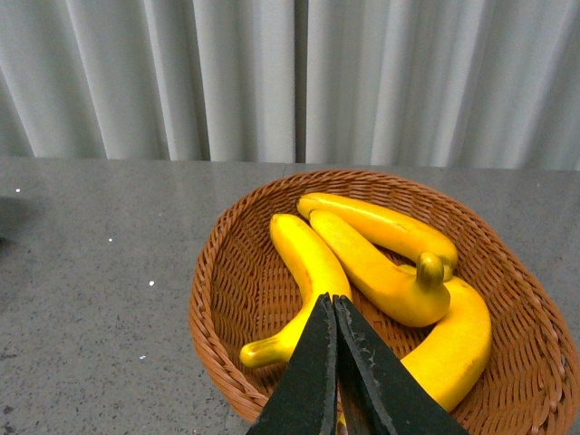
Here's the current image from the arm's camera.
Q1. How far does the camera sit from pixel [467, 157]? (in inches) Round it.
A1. 26 in

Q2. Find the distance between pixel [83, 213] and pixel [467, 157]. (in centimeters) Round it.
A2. 64 cm

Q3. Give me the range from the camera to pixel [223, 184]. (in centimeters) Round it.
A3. 57 cm

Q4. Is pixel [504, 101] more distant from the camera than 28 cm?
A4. Yep

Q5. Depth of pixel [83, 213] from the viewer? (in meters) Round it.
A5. 0.49 m

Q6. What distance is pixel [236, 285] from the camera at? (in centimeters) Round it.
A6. 32 cm

